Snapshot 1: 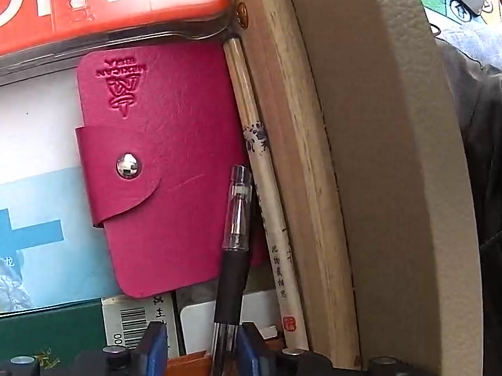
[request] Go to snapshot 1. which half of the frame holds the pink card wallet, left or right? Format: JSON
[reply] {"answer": "left"}
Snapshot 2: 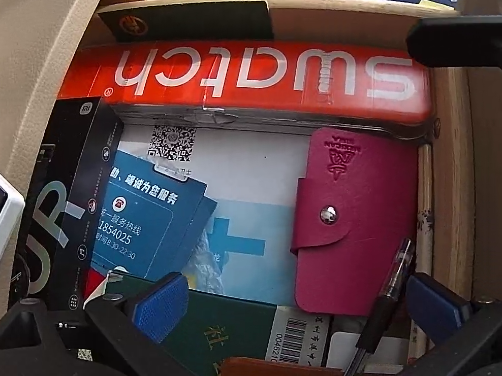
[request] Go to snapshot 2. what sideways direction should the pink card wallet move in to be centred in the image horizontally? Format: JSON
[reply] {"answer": "left"}
